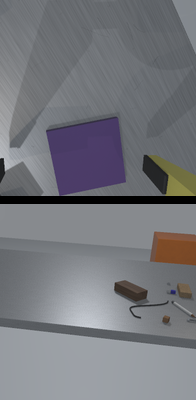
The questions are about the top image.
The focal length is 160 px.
The image puts the tile at (87, 156) at a depth of 0.11 m.
The image puts the surface at (117, 158) at a depth of 0.12 m.
The image puts the surface at (176, 152) at a depth of 0.14 m.
